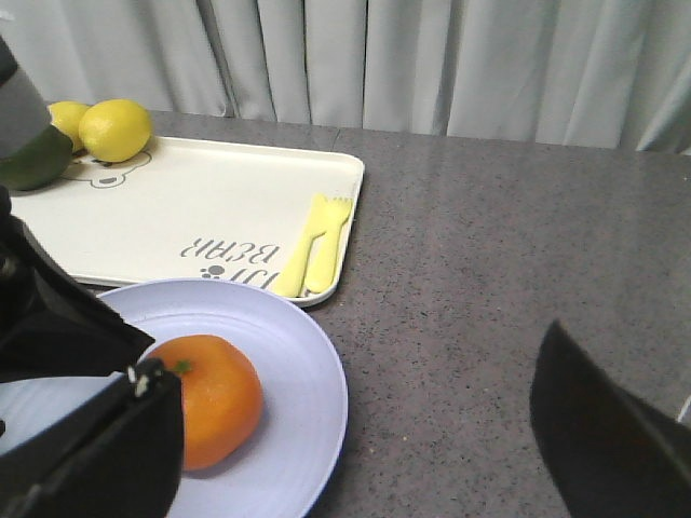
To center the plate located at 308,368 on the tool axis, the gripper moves 2.7 centimeters left and 12.8 centimeters down.
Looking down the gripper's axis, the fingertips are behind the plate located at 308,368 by 20.3 centimeters.
